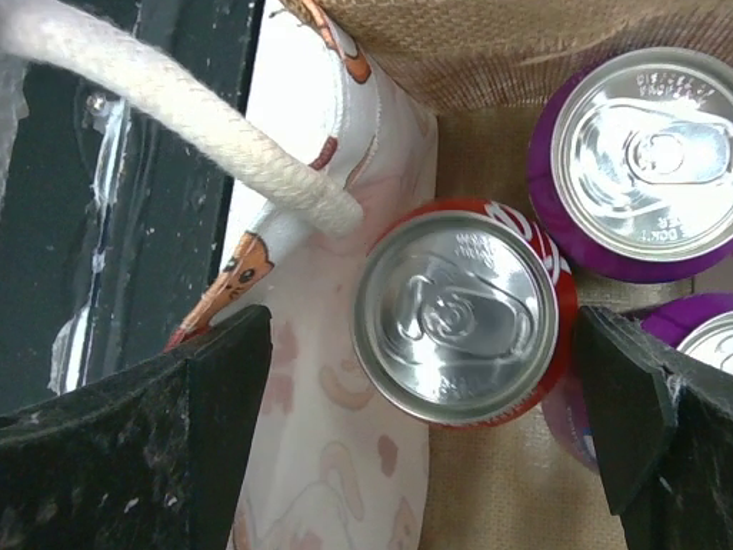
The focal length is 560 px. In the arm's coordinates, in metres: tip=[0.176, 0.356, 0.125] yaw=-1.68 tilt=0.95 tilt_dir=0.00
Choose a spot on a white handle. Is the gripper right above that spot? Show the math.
White handle: at (32, 26)
Going straight down, the gripper lands at: (422, 315)
Error right in the image ≈ -0.043 m
Error up in the image ≈ 0.047 m
Image right, in the arm's axes = (cos(yaw), sin(yaw)) = (cos(-1.68), sin(-1.68)) = (-0.109, -0.994)
Image up, in the arm's axes = (-sin(yaw), cos(yaw)) = (0.994, -0.109)
Move = error right * image right + error up * image up = -0.043 * (-0.109, -0.994) + 0.047 * (0.994, -0.109) = (0.051, 0.038) m
New position = tip + move = (0.176, 0.356) + (0.051, 0.038) = (0.227, 0.394) m
Length of the move = sqrt(0.051^2 + 0.038^2) = 0.064 m
Lined up (within 0.02 m)? 0.064 >= 0.02, so no
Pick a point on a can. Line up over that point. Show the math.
Can: at (653, 145)
Going straight down, the gripper lands at: (422, 315)
Error right in the image ≈ 0.060 m
Error up in the image ≈ 0.044 m
Image right, in the arm's axes = (cos(yaw), sin(yaw)) = (cos(-1.68), sin(-1.68)) = (-0.109, -0.994)
Image up, in the arm's axes = (-sin(yaw), cos(yaw)) = (0.994, -0.109)
Move = error right * image right + error up * image up = 0.060 * (-0.109, -0.994) + 0.044 * (0.994, -0.109) = (0.037, -0.064) m
New position = tip + move = (0.176, 0.356) + (0.037, -0.064) = (0.213, 0.292) m
Length of the move = sqrt(0.037^2 + (-0.064)^2) = 0.074 m
Lined up already (within 0.02 m)? 0.074 >= 0.02, so no
